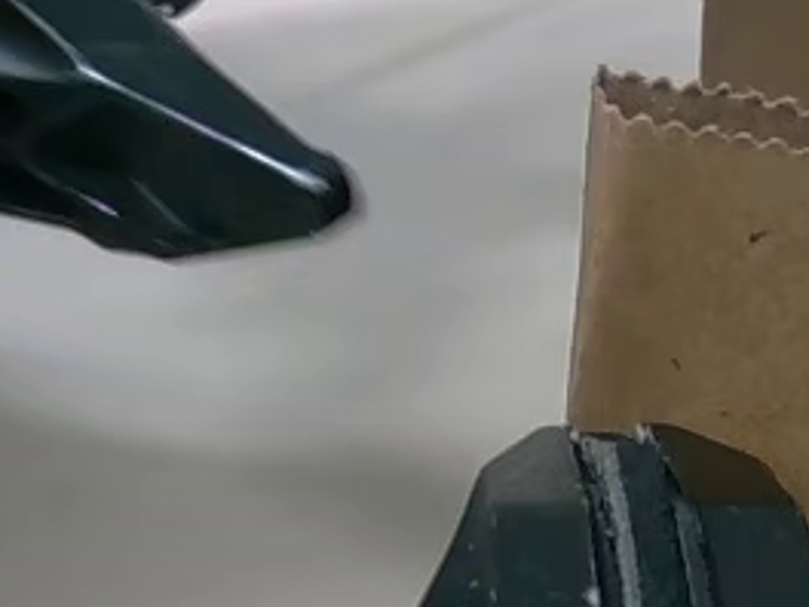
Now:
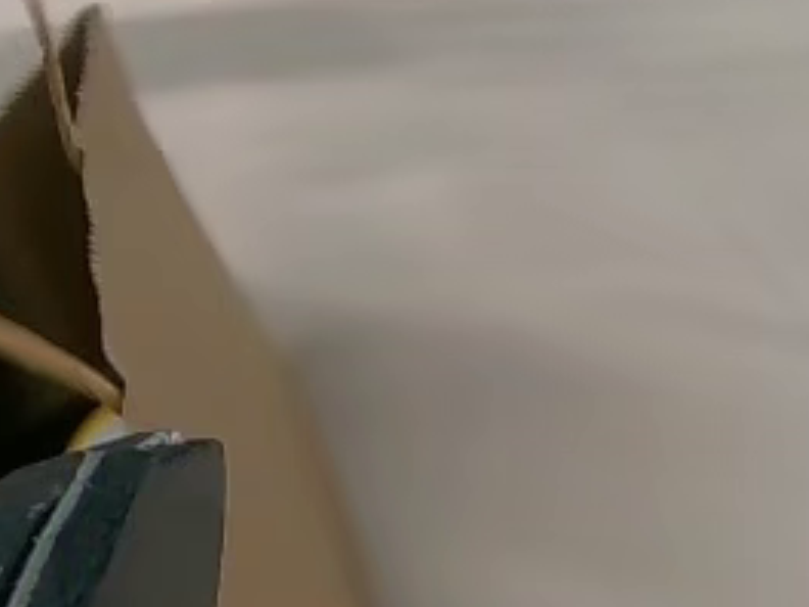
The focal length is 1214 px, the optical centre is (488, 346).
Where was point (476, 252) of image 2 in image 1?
hidden
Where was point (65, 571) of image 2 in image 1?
on the gripper
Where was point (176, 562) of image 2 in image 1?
on the gripper
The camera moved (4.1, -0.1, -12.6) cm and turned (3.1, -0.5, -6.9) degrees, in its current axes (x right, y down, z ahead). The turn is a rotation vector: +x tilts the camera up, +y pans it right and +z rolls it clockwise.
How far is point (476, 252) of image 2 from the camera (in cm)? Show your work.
Same point in image 1: hidden, so can't triangulate
Estimated depth ≈ 40.8 cm
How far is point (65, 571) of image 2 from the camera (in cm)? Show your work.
Same point in image 1: it moves with the camera, so can't triangulate
Estimated depth ≈ 7.0 cm
